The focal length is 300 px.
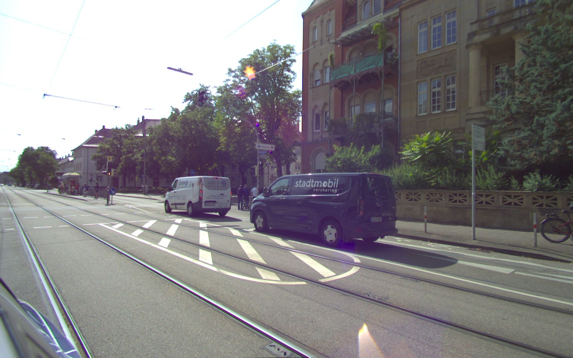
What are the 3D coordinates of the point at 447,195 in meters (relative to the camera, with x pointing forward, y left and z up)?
(12.73, -7.09, -0.74)

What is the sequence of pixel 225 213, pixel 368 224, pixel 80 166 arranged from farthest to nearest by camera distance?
pixel 80 166, pixel 225 213, pixel 368 224

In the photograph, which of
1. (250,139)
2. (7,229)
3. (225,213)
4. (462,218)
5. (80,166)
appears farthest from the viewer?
(80,166)

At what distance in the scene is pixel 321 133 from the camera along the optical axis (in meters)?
25.5

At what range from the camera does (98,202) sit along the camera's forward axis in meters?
27.4

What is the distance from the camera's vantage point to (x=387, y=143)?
21.0 metres

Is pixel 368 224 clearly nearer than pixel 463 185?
Yes

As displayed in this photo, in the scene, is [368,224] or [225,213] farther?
[225,213]

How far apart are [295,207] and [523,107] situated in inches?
371

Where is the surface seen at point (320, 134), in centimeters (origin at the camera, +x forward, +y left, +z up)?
(2552, -325, 359)

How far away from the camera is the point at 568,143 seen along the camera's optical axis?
8.96 meters

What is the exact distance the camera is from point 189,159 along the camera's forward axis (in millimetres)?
34758

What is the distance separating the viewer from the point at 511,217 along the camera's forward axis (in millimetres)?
11109

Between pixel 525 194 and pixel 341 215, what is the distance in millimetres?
8105

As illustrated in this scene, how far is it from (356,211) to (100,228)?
897 cm

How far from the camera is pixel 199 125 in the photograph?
117 ft

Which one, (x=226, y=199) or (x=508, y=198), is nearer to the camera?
(x=508, y=198)

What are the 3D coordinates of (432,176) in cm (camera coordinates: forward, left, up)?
(1424, -721, 9)

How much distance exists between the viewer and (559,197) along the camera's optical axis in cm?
1021

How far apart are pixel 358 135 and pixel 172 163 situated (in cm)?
2509

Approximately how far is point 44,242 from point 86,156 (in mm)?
74527

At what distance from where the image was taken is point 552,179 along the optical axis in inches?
482

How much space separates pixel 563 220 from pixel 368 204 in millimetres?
6405
